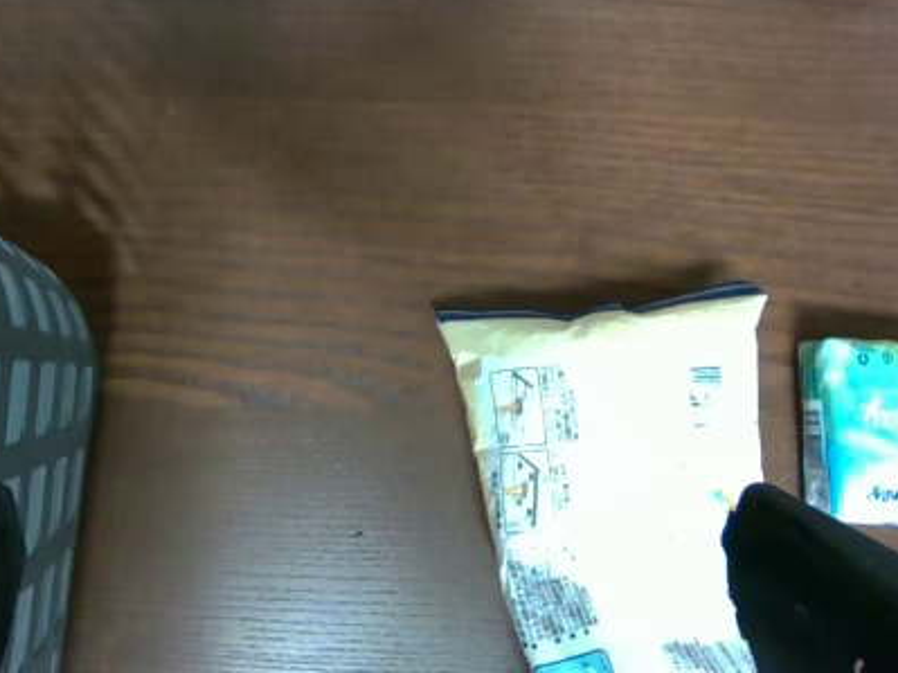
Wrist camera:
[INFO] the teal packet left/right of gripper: right
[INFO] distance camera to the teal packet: 29.1 cm
